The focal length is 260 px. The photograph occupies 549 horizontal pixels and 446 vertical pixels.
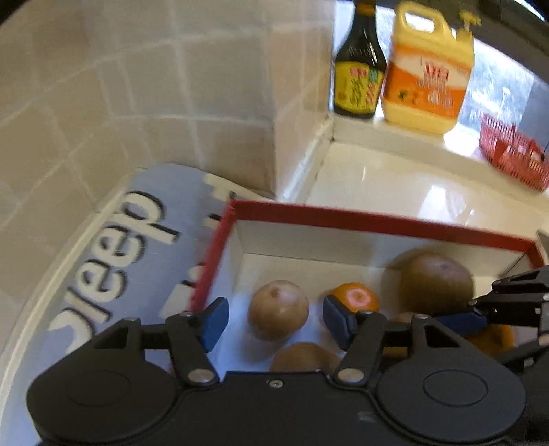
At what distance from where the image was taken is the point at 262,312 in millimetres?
165

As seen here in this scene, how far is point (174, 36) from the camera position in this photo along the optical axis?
14.1cm

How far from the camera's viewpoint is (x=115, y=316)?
0.188 m

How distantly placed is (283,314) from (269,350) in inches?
1.58

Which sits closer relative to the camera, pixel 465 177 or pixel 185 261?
pixel 185 261

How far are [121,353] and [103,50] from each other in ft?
0.880

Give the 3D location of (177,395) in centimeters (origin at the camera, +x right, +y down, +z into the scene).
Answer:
(-2.4, 3.9, 5.1)

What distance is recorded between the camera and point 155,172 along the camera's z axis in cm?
24.2

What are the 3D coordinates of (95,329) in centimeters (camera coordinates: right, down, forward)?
(-15.8, 8.1, 17.5)

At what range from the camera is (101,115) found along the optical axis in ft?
0.680

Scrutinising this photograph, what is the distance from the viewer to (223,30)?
132mm

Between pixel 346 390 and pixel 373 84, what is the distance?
41.0cm

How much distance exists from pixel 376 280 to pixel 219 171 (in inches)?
7.10

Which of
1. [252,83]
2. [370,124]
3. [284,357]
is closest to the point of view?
[284,357]

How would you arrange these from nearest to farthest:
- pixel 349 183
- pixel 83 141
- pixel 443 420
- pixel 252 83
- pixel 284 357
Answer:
pixel 443 420 → pixel 284 357 → pixel 252 83 → pixel 83 141 → pixel 349 183

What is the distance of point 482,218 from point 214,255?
1.270ft

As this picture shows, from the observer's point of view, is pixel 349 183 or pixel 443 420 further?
pixel 349 183

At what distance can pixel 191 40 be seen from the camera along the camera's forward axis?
0.142 m

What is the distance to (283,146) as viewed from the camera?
22.2cm

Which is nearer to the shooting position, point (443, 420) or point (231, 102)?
point (443, 420)

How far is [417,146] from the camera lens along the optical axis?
0.364 m

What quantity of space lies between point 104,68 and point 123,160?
119 millimetres

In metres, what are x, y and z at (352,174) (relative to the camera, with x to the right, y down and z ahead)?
(0.116, -0.092, 0.353)
